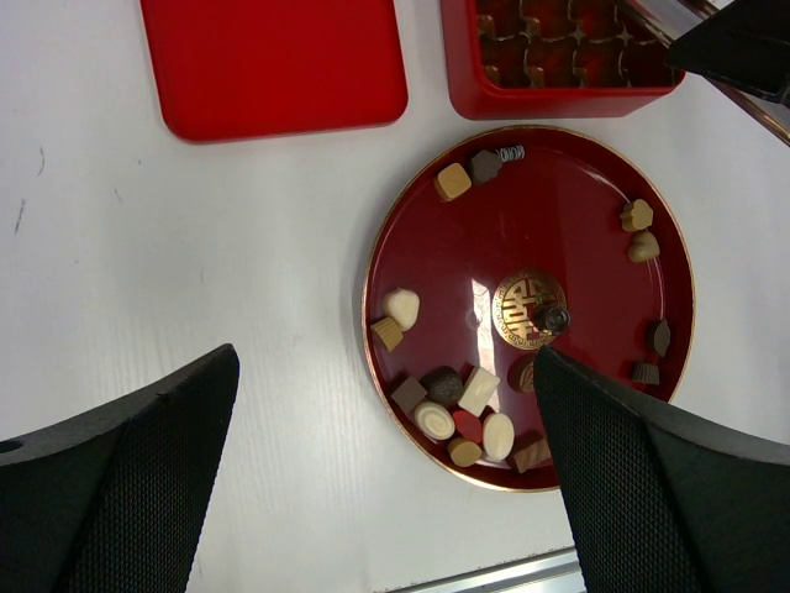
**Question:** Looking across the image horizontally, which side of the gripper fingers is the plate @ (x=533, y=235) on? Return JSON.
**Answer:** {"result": "right"}

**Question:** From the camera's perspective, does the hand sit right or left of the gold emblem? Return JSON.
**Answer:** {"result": "left"}

